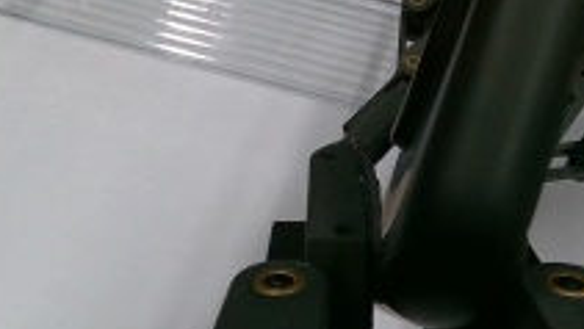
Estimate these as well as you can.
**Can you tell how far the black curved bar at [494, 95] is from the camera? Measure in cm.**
7.3 cm

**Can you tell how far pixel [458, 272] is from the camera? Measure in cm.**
7.6 cm

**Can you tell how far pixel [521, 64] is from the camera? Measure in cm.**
7.3 cm

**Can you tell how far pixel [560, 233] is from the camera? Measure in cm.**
29.5 cm

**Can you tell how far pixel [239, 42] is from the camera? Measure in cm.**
37.0 cm

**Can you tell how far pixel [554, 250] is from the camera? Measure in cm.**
28.8 cm

